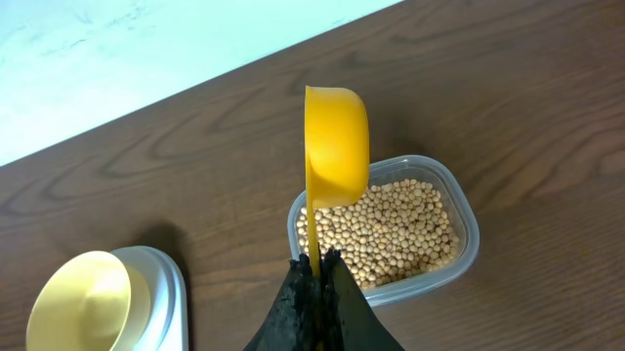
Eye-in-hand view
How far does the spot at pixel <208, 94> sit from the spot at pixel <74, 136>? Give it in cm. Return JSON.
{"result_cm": 26.3}

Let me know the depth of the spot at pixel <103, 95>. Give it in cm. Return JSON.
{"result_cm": 50.3}

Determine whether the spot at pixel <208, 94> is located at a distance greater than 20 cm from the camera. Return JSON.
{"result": true}

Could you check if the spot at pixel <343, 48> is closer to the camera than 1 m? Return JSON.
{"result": true}

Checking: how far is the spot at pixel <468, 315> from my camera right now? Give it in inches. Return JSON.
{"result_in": 11.6}

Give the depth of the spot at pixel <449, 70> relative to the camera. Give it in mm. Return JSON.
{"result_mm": 421}

